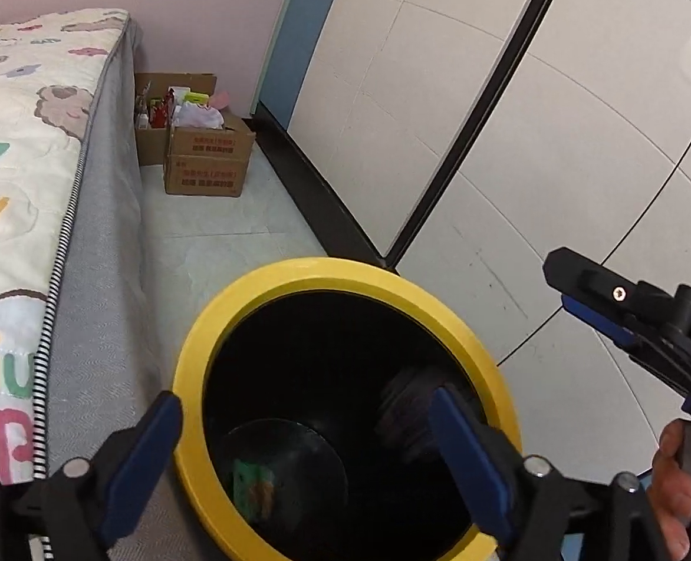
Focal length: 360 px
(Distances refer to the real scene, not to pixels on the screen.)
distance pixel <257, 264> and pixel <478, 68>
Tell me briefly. Around 809 millimetres.
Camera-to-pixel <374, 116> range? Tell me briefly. Pixel <374, 116> sits about 934 millimetres away.
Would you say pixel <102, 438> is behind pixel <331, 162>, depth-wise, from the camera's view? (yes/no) no
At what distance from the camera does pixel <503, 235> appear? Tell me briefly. About 681 millimetres from the camera.
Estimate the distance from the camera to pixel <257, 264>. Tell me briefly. It's 1065 millimetres away.
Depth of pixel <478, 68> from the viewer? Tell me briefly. Somewhere near 646 millimetres.
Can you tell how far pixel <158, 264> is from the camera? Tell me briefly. Its depth is about 907 millimetres.
